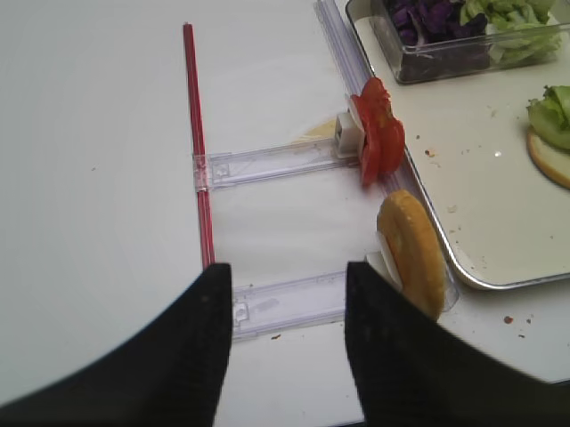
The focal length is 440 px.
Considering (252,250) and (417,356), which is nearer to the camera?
(417,356)

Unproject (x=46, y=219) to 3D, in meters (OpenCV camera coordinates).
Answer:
(-0.210, 0.023, 0.386)

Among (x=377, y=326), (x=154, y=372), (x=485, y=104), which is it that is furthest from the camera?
(x=485, y=104)

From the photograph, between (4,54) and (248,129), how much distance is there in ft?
1.04

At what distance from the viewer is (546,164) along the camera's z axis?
15.05 inches

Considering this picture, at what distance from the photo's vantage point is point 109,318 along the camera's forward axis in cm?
33.5

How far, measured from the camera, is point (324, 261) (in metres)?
0.35

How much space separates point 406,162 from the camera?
0.39 metres

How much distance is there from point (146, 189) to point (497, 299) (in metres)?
0.31

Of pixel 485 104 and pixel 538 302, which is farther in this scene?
pixel 485 104

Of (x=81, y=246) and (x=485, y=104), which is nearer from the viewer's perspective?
(x=81, y=246)

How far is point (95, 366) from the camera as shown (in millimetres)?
69

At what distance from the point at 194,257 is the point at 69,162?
166 millimetres

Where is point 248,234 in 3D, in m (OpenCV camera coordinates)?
(-0.031, 0.035, 0.369)

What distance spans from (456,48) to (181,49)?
298 mm

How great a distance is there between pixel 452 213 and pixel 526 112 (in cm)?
14.5

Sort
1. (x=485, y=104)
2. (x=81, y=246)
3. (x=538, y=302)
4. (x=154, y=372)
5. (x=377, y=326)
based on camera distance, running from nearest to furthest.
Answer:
1. (x=154, y=372)
2. (x=377, y=326)
3. (x=538, y=302)
4. (x=81, y=246)
5. (x=485, y=104)

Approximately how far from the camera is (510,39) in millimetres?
432

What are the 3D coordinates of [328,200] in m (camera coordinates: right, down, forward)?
(0.037, 0.007, 0.384)

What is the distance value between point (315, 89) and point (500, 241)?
0.756 feet

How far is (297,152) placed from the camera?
0.41 meters

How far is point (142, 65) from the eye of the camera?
1.614 feet

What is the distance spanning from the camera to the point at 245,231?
0.37 m
